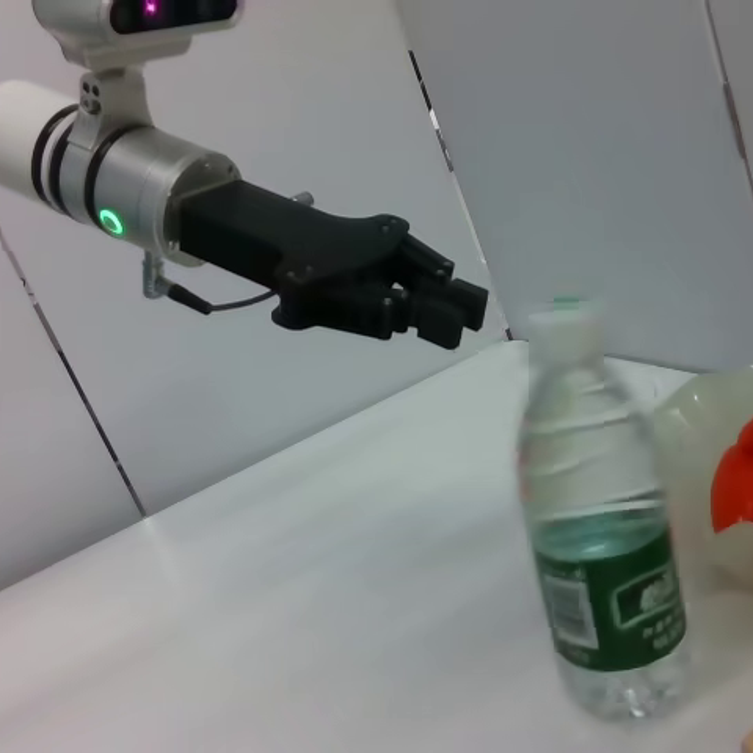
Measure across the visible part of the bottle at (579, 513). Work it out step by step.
Physical size ≈ 5.7 cm
Endpoints: (528, 524), (664, 496)
Apparent size = sqrt((664 - 528)^2 + (524 - 496)^2) = 139 px
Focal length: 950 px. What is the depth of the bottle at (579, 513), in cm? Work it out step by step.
Distance from the camera = focal length * physical size / apparent size = 950 * 5.7 / 139 = 39.0 cm
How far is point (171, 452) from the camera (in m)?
0.892
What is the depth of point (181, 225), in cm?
43.8
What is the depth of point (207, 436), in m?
0.903
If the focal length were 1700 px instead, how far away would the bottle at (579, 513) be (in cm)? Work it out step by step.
Distance from the camera = focal length * physical size / apparent size = 1700 * 5.7 / 139 = 69.7 cm
